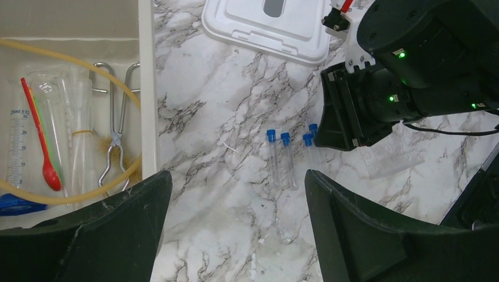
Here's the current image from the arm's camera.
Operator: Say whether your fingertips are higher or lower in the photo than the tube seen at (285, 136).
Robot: lower
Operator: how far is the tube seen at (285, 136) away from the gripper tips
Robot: 23.4 cm
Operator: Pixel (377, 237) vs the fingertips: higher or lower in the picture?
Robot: lower
